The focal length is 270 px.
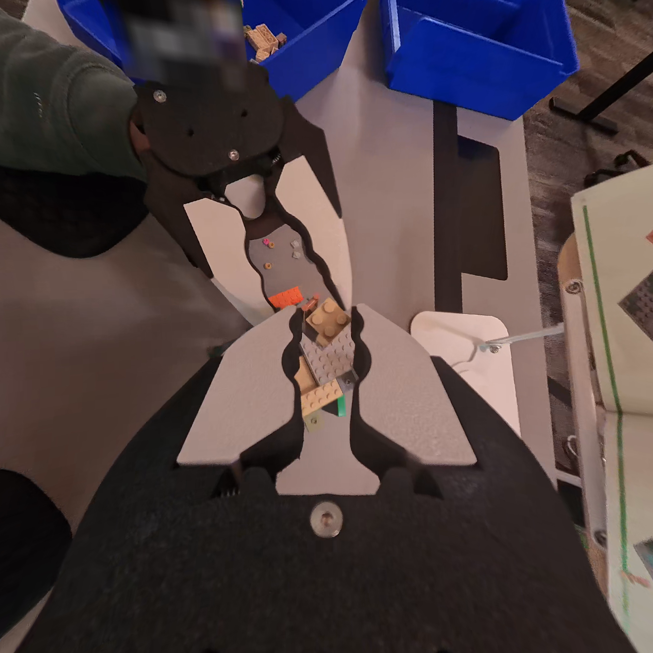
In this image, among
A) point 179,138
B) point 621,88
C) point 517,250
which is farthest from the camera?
point 621,88

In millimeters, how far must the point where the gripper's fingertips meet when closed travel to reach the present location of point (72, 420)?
295

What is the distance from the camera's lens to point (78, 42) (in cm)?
33.6

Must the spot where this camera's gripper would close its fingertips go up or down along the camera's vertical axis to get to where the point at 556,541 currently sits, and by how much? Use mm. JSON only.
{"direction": "down", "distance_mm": 48}

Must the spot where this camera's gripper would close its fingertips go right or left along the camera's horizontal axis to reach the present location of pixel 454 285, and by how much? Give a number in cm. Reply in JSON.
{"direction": "right", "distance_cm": 19.5}

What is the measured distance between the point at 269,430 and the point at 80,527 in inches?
1.51

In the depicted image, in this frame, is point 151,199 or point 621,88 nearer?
point 151,199

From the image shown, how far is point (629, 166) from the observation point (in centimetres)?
183.0

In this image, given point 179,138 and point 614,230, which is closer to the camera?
point 179,138

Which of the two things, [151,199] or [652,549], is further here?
[652,549]

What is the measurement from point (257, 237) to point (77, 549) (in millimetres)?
201

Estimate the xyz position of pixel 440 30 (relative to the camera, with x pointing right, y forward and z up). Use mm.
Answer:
(152, 366, 395)

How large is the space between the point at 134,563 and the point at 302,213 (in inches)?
6.14

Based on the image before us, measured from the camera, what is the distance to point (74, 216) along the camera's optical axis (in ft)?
0.934

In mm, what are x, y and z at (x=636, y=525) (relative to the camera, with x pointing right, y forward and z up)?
(196, 173, -126)

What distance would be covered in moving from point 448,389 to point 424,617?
2.09 inches

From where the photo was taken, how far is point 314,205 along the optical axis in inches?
6.30

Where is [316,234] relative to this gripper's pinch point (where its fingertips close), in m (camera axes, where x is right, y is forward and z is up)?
(-0.006, 0.018, 0.046)

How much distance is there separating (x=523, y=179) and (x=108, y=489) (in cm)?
67.1

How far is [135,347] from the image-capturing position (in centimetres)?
29.4

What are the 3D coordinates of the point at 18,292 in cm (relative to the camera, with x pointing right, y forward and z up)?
(-31.0, 27.6, 3.4)

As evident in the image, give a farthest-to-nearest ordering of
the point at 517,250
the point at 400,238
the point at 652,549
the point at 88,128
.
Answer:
the point at 517,250 → the point at 400,238 → the point at 88,128 → the point at 652,549

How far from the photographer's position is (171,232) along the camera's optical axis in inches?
5.83

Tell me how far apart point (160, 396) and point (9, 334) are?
0.496 feet

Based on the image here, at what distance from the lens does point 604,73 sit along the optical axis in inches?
77.95

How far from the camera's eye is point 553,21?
461 millimetres

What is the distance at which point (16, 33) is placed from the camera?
194 millimetres
